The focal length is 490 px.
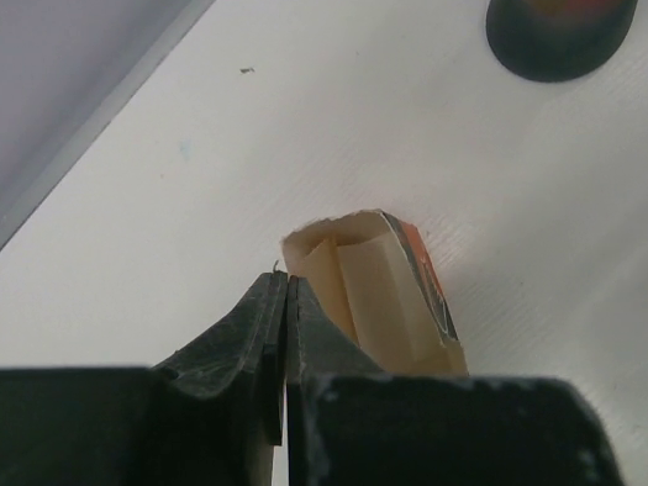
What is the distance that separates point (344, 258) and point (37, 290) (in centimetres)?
34.1

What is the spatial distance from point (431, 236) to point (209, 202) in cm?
18.1

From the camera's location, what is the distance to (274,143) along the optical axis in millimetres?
386

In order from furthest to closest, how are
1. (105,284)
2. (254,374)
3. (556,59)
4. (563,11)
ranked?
1. (105,284)
2. (556,59)
3. (563,11)
4. (254,374)

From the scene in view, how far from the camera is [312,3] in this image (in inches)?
15.13

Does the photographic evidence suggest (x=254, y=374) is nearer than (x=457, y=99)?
Yes

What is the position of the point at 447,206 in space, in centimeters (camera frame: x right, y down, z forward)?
(8.8, -2.6, 34.8)

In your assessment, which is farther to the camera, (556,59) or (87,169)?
(87,169)

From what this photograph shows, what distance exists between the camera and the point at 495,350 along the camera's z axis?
1.096 feet

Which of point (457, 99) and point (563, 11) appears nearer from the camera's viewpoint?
point (563, 11)

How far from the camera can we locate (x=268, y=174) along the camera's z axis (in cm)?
38.5

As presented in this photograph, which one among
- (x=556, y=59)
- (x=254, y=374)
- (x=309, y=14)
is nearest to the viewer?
(x=254, y=374)

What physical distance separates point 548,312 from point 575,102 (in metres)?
0.143

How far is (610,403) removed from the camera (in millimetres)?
315

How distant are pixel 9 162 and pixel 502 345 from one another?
454 millimetres

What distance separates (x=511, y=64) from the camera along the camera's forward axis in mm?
334

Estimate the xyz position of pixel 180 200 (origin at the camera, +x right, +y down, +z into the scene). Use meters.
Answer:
(-0.122, -0.036, 0.405)

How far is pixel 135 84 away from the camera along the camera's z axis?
42.7 centimetres

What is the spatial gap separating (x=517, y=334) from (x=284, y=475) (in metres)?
0.302

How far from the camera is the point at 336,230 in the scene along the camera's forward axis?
0.241 m

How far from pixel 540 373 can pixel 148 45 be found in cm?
41.5

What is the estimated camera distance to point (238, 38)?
1.313 ft

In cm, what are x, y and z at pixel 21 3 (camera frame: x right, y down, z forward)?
(-21.9, -17.4, 33.2)
